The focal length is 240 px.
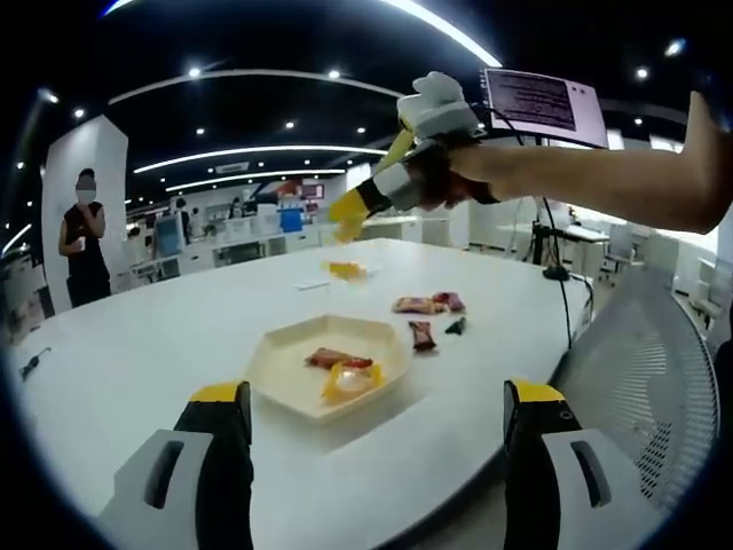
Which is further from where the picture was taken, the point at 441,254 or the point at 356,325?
the point at 441,254

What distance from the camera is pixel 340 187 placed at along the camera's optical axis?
17.443ft

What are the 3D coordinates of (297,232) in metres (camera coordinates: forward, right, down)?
(2.441, -0.838, -0.491)

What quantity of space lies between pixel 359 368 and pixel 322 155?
19.593ft

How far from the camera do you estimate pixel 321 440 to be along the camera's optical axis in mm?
192

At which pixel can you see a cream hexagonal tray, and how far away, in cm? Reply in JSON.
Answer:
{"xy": [286, 384], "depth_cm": 26.3}

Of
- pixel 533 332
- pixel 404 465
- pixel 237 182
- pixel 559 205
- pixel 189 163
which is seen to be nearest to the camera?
pixel 404 465

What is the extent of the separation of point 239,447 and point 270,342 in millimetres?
291

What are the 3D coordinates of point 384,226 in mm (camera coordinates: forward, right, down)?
(3273, 106, -715)

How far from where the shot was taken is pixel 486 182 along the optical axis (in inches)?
8.52

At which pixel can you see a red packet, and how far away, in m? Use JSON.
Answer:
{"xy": [332, 360], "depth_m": 0.293}

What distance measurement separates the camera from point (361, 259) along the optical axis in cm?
94.7

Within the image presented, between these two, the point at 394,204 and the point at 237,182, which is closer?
the point at 394,204

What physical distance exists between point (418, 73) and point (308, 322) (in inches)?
132.70

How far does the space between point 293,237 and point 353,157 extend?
3.64m

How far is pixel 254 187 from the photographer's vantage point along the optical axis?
5.25 metres

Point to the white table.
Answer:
(150, 332)

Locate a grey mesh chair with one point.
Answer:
[641, 378]

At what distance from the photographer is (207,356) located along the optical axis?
0.31 m

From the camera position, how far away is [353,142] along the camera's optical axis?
4.81 metres

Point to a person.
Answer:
(83,235)

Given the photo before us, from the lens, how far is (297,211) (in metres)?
2.50
